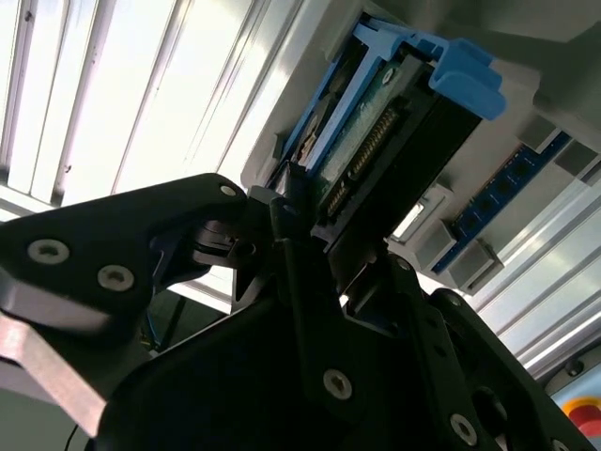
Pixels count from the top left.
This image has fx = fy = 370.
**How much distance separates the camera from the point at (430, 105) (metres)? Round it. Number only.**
0.09

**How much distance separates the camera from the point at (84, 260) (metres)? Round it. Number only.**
0.07

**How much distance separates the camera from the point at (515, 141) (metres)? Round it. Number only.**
0.25

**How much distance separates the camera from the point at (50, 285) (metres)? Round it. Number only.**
0.06

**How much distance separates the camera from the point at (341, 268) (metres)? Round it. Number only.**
0.12

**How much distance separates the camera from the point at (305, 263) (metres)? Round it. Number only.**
0.09

